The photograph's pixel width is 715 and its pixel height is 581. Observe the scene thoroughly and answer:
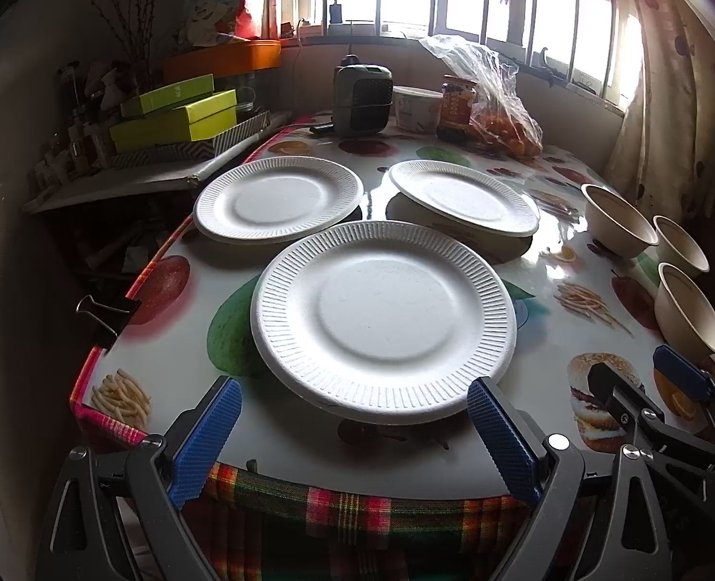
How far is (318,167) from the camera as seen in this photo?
33.2 cm

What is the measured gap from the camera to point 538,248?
26.1 centimetres

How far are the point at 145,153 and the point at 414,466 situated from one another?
65.6 cm

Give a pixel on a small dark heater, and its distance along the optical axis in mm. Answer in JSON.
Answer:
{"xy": [361, 99], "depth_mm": 418}

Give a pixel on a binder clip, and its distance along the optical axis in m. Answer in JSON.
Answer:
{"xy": [105, 311], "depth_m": 0.182}

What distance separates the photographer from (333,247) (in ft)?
0.770

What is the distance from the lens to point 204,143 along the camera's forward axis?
0.411 meters

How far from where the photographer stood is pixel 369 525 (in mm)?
107

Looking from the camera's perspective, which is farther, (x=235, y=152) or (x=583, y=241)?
(x=235, y=152)

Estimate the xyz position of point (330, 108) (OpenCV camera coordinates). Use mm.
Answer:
(-73, -505, 708)

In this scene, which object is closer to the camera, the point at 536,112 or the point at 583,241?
the point at 583,241

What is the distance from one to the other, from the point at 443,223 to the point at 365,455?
8.76 inches

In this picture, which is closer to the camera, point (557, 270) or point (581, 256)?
point (557, 270)

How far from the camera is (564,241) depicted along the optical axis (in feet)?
0.907

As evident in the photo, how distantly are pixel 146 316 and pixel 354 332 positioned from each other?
16.2 cm

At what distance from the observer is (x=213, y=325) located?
0.184 m

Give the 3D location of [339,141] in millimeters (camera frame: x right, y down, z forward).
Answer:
(-29, -252, 458)

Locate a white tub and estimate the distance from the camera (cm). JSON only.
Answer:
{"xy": [413, 108], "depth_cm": 50.2}

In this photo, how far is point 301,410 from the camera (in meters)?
0.147

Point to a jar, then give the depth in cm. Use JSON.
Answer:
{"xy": [455, 108], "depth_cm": 45.5}
